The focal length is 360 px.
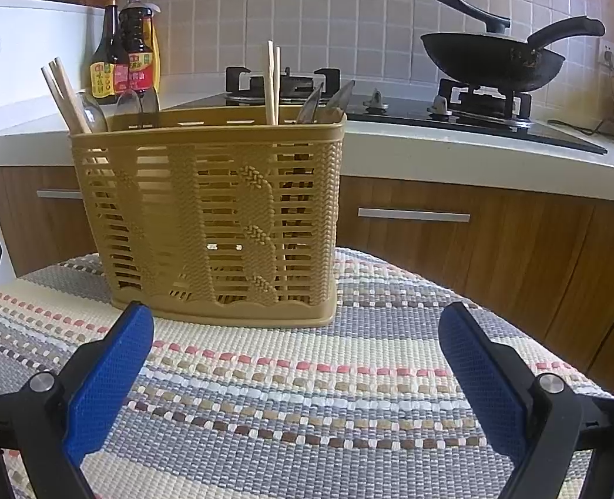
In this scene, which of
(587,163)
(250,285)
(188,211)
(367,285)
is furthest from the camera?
(587,163)

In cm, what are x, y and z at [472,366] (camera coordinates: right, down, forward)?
(4.6, 3.4, 9.1)

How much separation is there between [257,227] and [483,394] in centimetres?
16.7

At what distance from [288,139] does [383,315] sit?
6.03 inches

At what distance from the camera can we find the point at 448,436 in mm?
177

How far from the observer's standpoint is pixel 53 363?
20.7 centimetres

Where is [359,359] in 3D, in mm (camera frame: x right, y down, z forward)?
(35, 74, 234)

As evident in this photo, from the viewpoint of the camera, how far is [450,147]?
374 millimetres

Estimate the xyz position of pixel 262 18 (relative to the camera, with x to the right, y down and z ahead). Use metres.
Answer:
(-0.117, -0.608, 0.814)

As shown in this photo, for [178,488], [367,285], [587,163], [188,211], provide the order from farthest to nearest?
[587,163] > [367,285] > [188,211] > [178,488]

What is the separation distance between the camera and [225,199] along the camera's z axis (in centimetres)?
21.1

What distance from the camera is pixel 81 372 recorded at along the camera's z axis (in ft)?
0.24

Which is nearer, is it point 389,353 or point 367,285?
point 389,353

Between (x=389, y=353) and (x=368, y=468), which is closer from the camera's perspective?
(x=368, y=468)

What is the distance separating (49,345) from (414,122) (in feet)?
1.57

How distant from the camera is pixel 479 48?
1.650ft

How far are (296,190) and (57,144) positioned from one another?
1.323 ft

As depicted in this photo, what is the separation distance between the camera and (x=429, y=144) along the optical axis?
37.4 cm

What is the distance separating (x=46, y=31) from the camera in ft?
1.65

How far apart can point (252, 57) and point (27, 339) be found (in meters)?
0.88

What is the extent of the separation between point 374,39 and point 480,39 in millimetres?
412

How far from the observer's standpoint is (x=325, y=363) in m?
0.23

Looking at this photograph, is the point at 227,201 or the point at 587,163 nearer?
the point at 227,201
